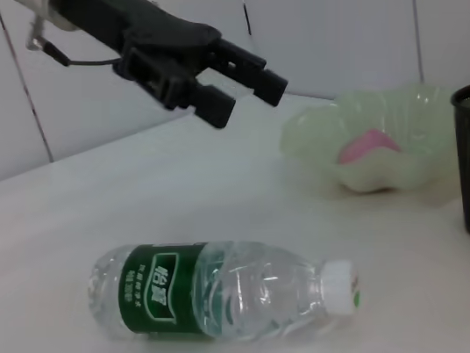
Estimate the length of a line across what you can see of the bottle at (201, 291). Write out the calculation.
True span: about 17.8 cm
Endpoints: (89, 291), (359, 291)
Span in pixels = 359 - 89 = 270 px
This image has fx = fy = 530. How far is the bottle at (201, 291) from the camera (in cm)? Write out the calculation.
Depth = focal length * true span / span in pixels = 530 * 17.8 / 270 = 34.9 cm
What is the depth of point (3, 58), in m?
0.81
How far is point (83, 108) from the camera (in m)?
0.88
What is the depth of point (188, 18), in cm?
92.7
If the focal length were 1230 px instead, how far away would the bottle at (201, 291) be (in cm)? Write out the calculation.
Depth = focal length * true span / span in pixels = 1230 * 17.8 / 270 = 81.1 cm
